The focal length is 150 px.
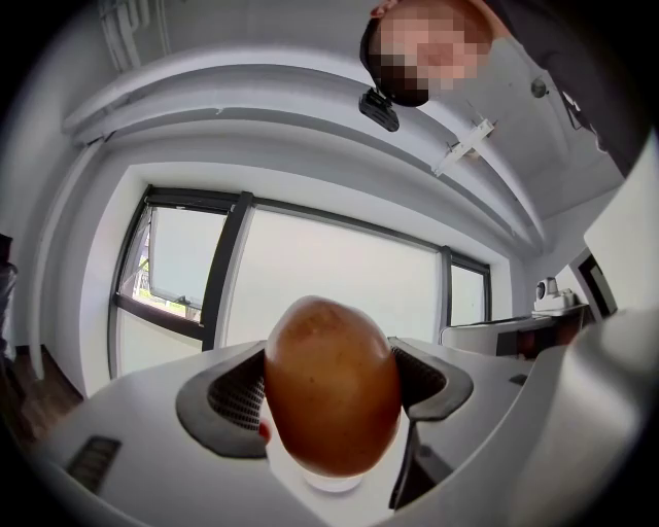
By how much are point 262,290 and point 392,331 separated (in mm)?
927

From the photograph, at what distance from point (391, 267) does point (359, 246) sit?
29.6 cm

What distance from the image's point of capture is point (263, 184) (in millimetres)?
799

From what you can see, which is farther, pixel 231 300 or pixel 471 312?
pixel 471 312

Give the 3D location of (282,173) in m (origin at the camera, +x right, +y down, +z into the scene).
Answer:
(-0.234, -0.446, 0.699)

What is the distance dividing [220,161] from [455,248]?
185.3cm

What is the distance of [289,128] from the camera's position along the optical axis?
0.66 meters

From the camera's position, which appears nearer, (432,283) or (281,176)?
(281,176)

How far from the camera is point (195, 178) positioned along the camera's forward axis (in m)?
0.72

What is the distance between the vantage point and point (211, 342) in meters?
0.65

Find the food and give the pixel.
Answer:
(332, 387)

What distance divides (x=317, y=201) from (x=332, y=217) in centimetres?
16.0

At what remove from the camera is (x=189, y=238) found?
87.1cm

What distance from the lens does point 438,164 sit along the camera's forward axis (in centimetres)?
68.3

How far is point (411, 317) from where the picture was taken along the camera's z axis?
3.541 feet

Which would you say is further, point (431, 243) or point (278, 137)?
point (431, 243)

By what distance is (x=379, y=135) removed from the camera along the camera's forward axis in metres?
0.61

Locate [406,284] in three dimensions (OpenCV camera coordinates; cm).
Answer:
(59.4, 17.1, 112.8)
